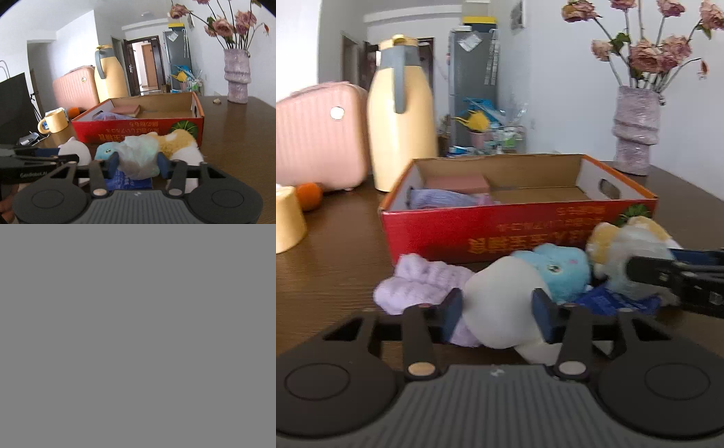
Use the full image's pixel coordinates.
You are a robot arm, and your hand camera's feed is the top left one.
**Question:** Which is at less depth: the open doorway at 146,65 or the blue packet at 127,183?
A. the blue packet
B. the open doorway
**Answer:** A.

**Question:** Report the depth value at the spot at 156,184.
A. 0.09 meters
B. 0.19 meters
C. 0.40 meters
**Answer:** B.

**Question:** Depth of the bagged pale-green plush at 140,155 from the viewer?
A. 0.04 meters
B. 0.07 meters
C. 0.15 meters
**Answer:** C.

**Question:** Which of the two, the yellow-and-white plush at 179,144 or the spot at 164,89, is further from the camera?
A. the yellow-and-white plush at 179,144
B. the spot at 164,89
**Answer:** B.

